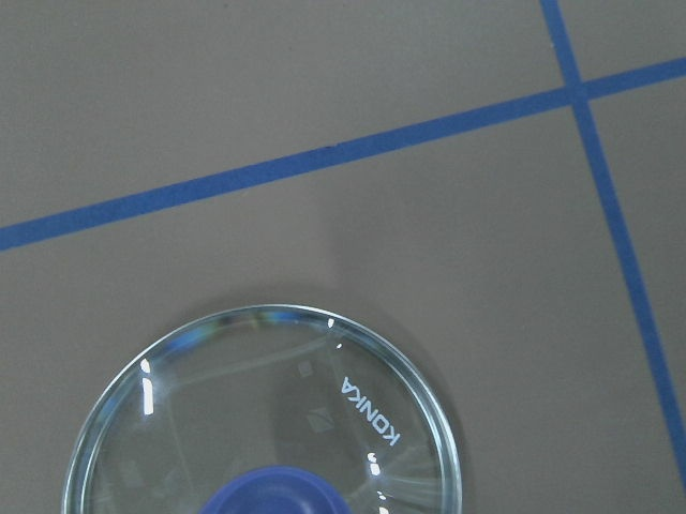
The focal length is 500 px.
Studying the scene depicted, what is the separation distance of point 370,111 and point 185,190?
3.81 inches

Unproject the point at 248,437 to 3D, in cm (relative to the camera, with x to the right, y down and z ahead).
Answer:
(-4.3, 8.2, 22.8)

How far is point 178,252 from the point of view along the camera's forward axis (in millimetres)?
230

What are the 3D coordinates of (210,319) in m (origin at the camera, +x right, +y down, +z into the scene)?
(-0.060, 0.028, 0.226)

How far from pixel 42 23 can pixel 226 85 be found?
87 mm

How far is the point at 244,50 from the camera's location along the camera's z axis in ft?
0.785

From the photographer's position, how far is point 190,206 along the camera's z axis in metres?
0.232

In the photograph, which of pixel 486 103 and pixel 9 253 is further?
pixel 486 103

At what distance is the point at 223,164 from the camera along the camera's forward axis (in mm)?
235

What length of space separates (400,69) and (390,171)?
53mm

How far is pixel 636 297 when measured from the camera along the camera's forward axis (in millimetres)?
260

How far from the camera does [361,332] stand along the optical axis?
23.2 cm

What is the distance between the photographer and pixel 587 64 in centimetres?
26.4

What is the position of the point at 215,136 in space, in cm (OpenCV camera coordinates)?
(-6.0, -5.8, 23.5)

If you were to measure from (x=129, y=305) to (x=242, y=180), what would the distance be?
0.253 feet

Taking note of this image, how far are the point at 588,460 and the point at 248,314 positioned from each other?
0.610 ft

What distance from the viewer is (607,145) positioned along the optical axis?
263 mm

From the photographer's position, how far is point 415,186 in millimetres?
247

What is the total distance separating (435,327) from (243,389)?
0.315 ft

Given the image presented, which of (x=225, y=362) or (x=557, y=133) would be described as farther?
(x=557, y=133)
